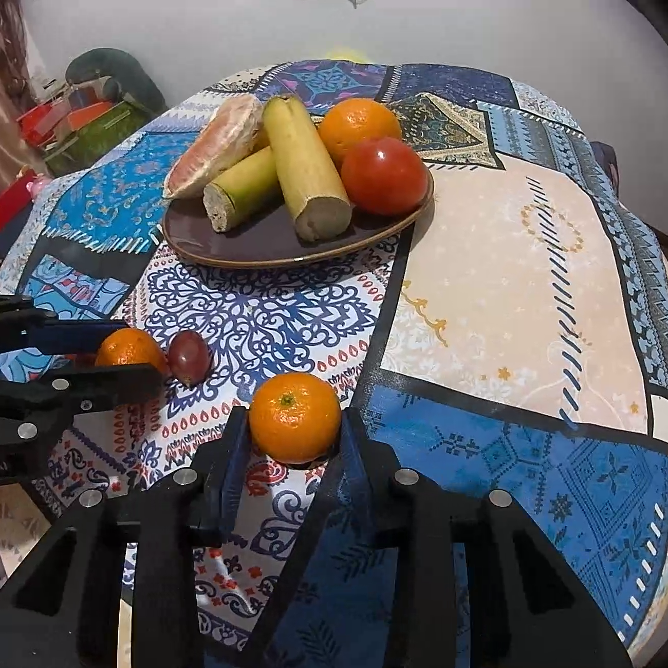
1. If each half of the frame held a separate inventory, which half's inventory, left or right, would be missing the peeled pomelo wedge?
right
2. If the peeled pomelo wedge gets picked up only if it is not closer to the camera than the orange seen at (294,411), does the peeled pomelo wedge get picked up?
yes
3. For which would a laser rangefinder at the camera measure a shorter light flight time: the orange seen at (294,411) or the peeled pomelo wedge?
the orange
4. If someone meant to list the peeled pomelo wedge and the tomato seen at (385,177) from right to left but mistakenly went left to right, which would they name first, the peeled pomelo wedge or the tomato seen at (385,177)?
the peeled pomelo wedge
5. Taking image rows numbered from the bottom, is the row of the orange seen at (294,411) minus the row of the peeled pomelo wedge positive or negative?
negative
